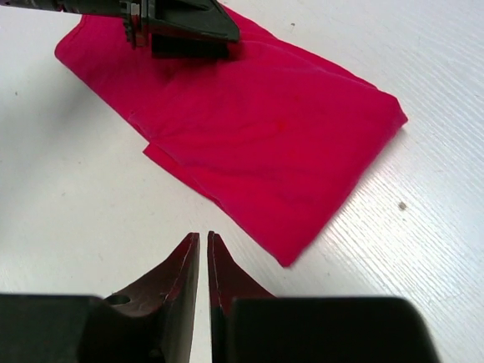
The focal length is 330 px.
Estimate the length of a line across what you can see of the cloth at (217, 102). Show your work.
Real size: about 17.5 cm
Edges: (165, 168), (272, 35)
Apparent size = sqrt((272 - 165)^2 + (168 - 35)^2) = 171 px
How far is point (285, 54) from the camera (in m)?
0.310
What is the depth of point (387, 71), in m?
0.287
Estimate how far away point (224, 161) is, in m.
0.314
